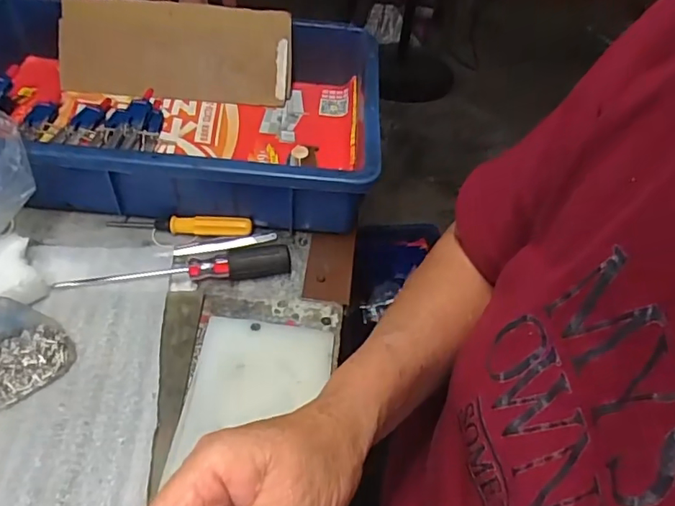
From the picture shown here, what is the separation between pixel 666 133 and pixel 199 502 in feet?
0.725

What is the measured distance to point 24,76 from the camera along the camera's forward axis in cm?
64.2

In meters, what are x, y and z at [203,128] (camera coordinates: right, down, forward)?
(-0.142, -0.132, 0.554)

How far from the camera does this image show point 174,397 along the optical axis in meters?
0.348

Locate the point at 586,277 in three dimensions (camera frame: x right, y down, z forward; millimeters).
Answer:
(99, 10, 207)

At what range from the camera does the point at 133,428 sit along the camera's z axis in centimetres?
32.5

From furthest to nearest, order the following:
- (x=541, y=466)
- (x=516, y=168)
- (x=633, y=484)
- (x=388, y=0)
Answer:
(x=388, y=0) → (x=516, y=168) → (x=541, y=466) → (x=633, y=484)

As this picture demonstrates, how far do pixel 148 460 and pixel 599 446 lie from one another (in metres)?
0.244

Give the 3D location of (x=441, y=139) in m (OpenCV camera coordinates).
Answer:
(0.360, -0.393, 1.816)

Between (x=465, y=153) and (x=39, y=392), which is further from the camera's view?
(x=465, y=153)

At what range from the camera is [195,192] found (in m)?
0.429

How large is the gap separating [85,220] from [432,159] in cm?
142.9

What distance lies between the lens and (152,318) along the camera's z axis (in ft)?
1.252

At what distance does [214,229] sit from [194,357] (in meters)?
0.120

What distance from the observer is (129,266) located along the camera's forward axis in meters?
0.417

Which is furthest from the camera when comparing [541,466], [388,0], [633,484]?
[388,0]

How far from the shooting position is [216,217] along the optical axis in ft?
1.467

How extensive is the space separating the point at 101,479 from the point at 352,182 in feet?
0.844

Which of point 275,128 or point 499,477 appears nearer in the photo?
point 499,477

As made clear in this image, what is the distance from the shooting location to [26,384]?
13.28 inches

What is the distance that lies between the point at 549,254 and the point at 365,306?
951mm

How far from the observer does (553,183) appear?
24.6 cm

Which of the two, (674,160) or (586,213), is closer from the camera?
(674,160)
